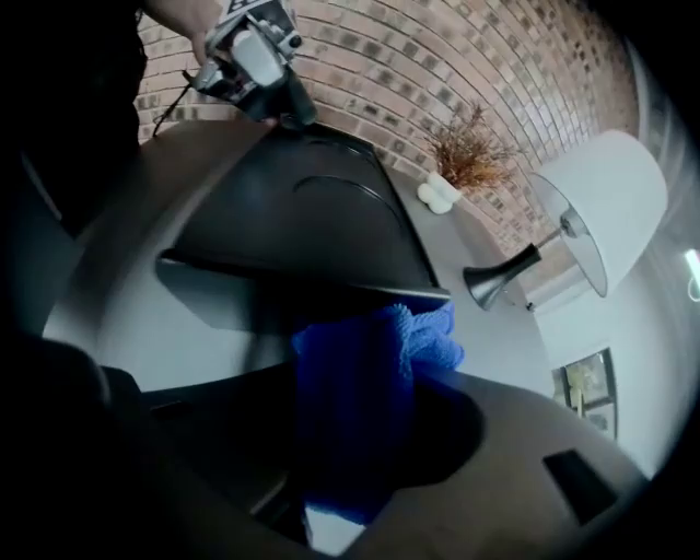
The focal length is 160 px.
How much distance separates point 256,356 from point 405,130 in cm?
70.3

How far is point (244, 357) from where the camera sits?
0.351 ft

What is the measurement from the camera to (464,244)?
1.231 feet

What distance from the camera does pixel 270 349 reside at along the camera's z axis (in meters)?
0.118

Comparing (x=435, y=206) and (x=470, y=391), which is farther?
(x=435, y=206)

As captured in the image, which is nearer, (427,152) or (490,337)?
(490,337)

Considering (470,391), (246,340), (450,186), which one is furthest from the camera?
(450,186)

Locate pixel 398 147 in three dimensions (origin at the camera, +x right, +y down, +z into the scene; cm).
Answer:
(17.2, -47.0, 49.4)

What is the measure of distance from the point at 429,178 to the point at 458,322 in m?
0.344

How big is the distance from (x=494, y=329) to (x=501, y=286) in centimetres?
8.3

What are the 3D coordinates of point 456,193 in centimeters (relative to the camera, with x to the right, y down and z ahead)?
(25.1, -20.1, 32.9)

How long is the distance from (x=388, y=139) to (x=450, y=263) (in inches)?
19.40

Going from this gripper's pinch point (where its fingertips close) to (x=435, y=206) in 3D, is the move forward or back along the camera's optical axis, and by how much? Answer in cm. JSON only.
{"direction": "forward", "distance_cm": 26.4}

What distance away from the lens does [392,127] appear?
0.433 m

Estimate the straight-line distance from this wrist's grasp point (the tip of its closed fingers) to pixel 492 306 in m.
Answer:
0.351

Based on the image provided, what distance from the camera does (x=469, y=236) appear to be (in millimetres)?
433

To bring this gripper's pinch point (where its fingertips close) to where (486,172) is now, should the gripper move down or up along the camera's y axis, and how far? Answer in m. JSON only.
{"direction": "up", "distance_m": 0.269}

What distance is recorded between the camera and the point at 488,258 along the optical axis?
0.417 m

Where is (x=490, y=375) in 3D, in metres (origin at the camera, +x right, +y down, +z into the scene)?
(0.212, 0.150, 0.184)

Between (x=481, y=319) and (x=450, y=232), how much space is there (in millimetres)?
230

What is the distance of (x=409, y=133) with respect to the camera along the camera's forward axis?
45.0 centimetres

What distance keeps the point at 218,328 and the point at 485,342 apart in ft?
1.134

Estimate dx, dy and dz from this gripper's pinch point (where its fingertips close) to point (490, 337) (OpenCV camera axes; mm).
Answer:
(250, 52, 121)

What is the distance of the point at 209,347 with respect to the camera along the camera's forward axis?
9.8 centimetres

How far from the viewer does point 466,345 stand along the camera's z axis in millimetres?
194

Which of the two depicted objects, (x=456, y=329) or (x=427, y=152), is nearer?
(x=456, y=329)

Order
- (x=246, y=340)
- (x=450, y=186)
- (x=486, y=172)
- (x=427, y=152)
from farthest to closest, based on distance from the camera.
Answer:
(x=427, y=152) → (x=450, y=186) → (x=486, y=172) → (x=246, y=340)
